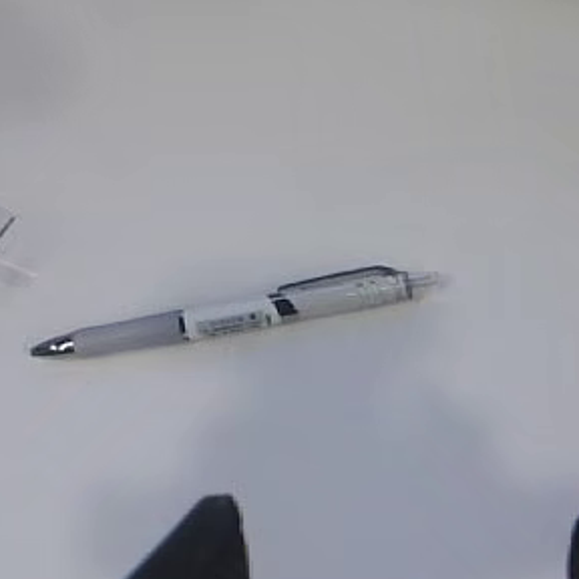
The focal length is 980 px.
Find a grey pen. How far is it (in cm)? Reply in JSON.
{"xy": [374, 286], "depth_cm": 36.2}
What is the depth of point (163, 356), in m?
0.363
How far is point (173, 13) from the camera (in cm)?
42.6
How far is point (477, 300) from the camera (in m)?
0.369
